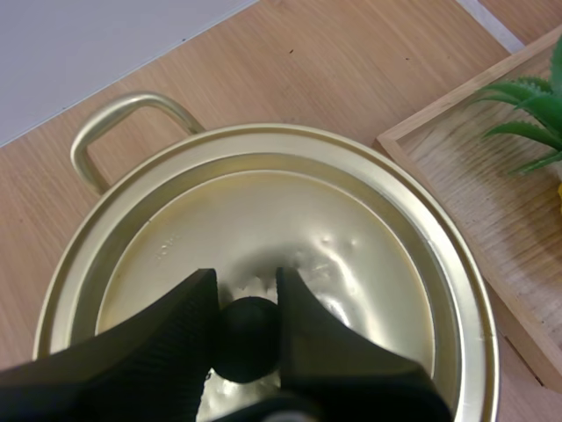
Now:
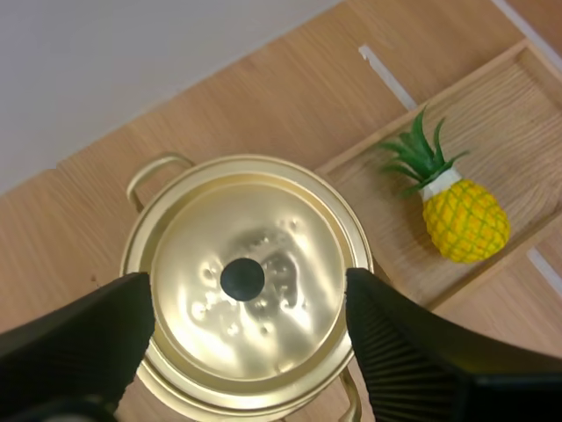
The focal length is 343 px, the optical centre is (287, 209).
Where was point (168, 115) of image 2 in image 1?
[169, 71]
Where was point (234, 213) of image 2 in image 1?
[251, 192]
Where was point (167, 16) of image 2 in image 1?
out of view
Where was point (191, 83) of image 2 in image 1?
[202, 28]
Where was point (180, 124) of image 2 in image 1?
[185, 82]
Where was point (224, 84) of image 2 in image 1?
[245, 30]
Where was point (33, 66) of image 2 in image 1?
out of view
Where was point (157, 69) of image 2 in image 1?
out of view
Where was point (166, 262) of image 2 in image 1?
[136, 274]
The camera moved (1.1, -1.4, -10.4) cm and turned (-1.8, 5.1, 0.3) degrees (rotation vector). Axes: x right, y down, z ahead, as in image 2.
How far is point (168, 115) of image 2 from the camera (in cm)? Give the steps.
Same point in image 1: (169, 71)
Lens distortion: small
Corrected for the turn = (169, 71) rotated by (1.8, -5.1, -0.3) degrees = (131, 54)
Disparity in y = 54 - 115 = -61 px
Pixels from centre = 54 - 209 = -155 px
Depth = (focal length * move down - pixels from centre * move ahead) / disparity = (343 * (-1.4) - (-155) * (-10.4)) / (-61) = (-480.2 - 1612) / (-61) = -2092.2 / (-61) = 34.3 cm
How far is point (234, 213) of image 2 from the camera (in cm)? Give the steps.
Same point in image 1: (251, 192)
Lens distortion: small
Corrected for the turn = (251, 192) rotated by (1.8, -5.1, -0.3) degrees = (220, 181)
Disparity in y = 181 - 213 = -32 px
Pixels from centre = 181 - 209 = -28 px
Depth = (focal length * move down - pixels from centre * move ahead) / disparity = (343 * (-1.4) - (-28) * (-10.4)) / (-32) = (-480.2 - 291.2) / (-32) = -771.4 / (-32) = 24.1 cm
